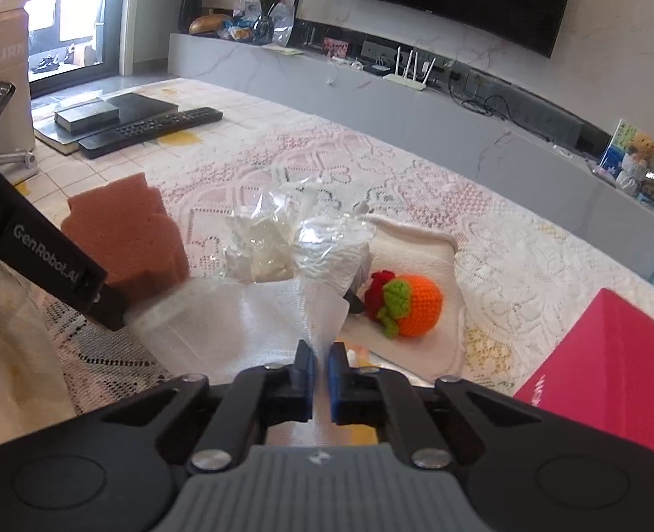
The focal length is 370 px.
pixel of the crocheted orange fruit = 408,304
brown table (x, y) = not in this picture
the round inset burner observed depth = not found
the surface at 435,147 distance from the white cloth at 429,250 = 148.4 centimeters
